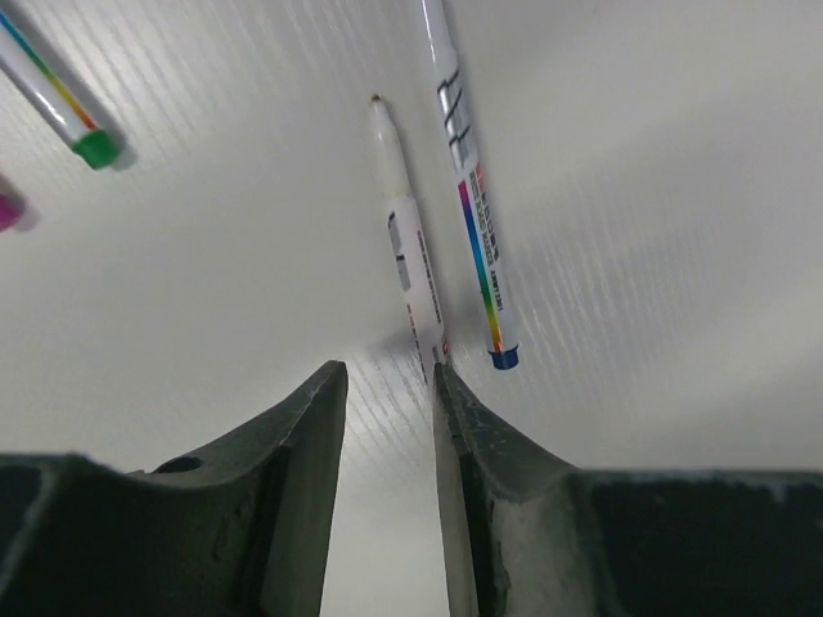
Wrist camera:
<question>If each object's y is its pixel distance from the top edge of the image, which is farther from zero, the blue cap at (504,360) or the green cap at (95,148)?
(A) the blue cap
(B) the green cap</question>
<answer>A</answer>
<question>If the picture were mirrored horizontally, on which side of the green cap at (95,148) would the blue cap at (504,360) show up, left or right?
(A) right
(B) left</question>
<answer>B</answer>
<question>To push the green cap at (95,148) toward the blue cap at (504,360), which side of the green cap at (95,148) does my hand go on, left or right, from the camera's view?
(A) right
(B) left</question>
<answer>B</answer>
